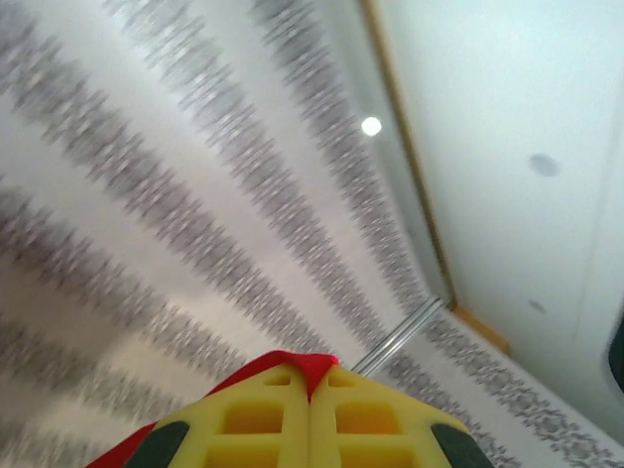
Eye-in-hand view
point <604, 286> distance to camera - 89.0 in.
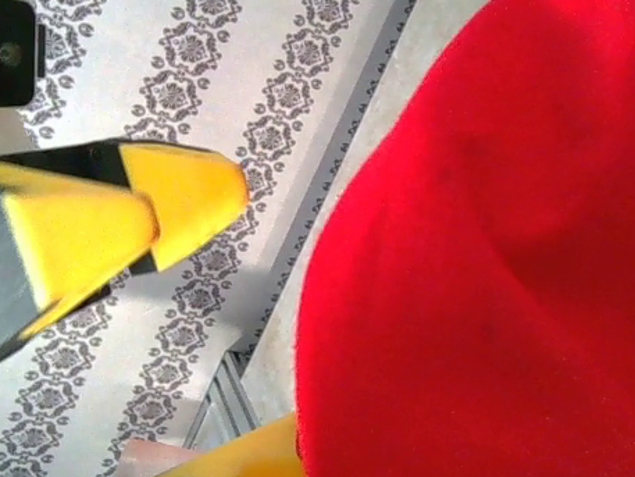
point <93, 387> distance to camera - 29.5 in.
